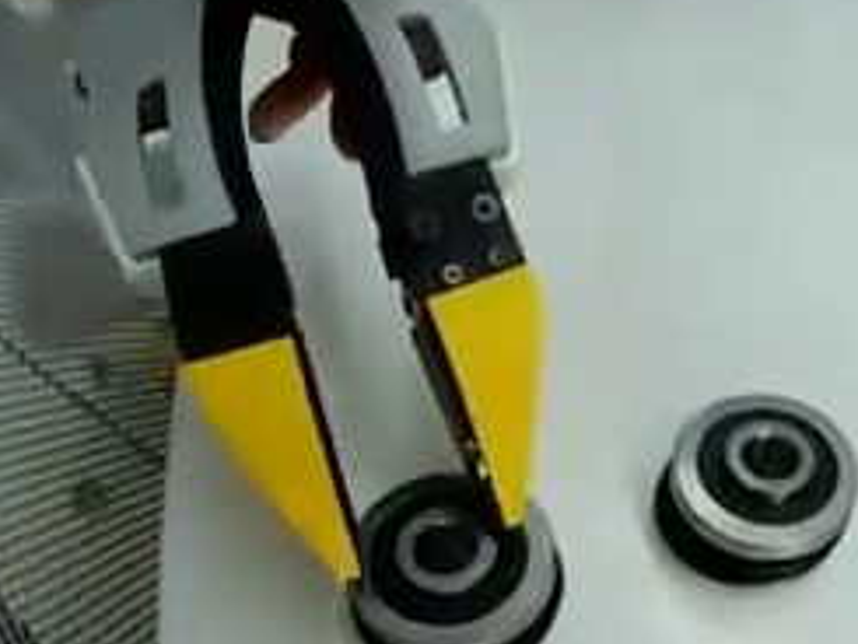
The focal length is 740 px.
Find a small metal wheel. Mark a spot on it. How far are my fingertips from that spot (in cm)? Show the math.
Where the fingertips would meet: at (503, 643), depth ≈ 12.5 cm
Small metal wheel: at (453, 603), depth ≈ 13.0 cm
Forward = object depth − fingertip depth = 13.0 − 12.5 = 0.5 cm
Right of the fingertips ≈ -0.9 cm
Down from the fingertips ≈ -0.6 cm
Distance = √(forward² + right² + down²) = √(0.5² + (-0.9)² + (-0.6)²) = 1.2 cm
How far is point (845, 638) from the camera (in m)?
0.130
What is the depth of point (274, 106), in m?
0.178
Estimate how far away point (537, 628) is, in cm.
13.1
